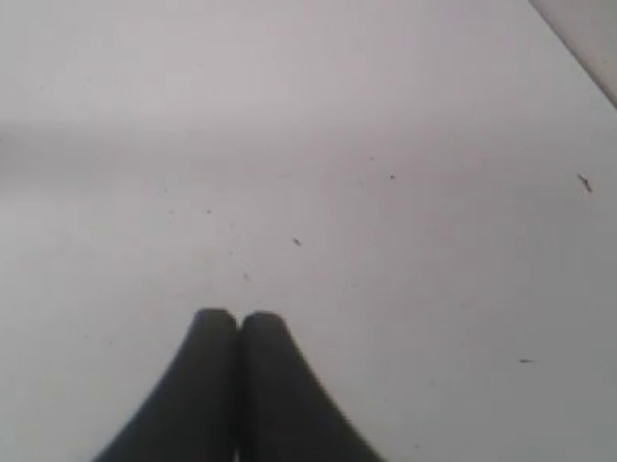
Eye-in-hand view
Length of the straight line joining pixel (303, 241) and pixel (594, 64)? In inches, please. 11.7
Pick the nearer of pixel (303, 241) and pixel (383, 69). pixel (303, 241)
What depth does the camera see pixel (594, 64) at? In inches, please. 22.1
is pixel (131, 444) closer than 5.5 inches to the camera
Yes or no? yes
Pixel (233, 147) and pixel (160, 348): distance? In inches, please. 6.0
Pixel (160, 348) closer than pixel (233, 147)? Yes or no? yes
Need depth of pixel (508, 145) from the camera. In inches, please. 18.5
